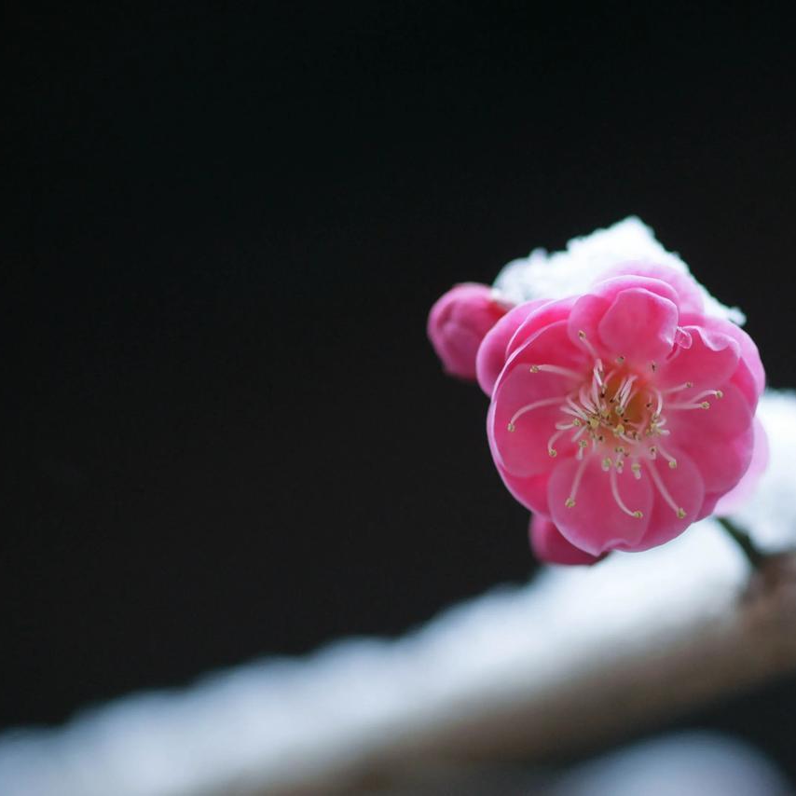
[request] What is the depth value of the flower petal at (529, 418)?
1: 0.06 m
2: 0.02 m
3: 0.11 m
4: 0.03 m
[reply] 3
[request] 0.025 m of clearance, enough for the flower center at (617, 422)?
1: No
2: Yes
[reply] 2
